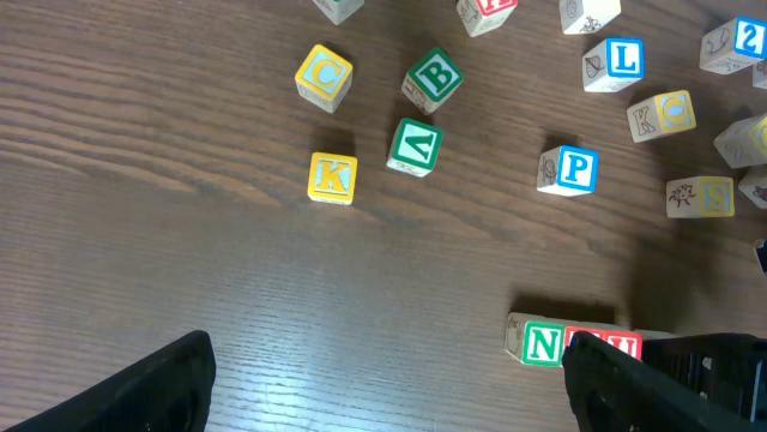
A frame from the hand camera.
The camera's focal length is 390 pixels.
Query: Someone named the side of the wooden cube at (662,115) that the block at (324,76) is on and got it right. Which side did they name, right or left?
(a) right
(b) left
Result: (b)
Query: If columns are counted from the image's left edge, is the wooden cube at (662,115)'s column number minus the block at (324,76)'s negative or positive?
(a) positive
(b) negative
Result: (a)
